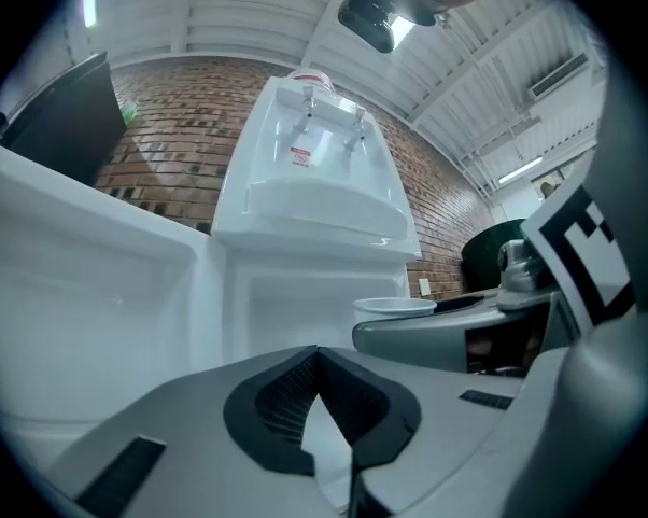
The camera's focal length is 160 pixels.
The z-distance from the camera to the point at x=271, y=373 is 6.3 cm.
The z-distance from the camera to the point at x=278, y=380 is 6.1 cm.
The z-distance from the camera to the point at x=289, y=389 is 6.8 cm.
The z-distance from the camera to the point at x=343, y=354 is 8.6 cm.
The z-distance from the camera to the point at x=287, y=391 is 6.7 cm.
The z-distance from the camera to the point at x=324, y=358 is 8.6 cm.
